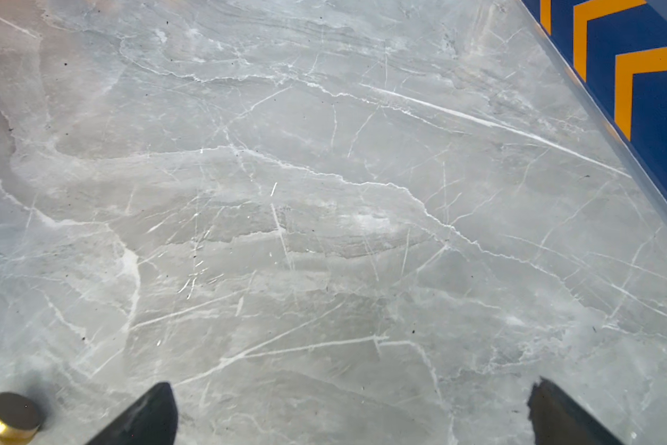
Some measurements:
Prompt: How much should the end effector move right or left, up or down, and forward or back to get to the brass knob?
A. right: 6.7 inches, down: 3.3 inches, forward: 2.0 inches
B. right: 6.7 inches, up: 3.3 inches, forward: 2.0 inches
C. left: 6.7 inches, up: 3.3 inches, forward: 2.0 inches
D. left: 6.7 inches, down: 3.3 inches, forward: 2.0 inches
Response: D. left: 6.7 inches, down: 3.3 inches, forward: 2.0 inches

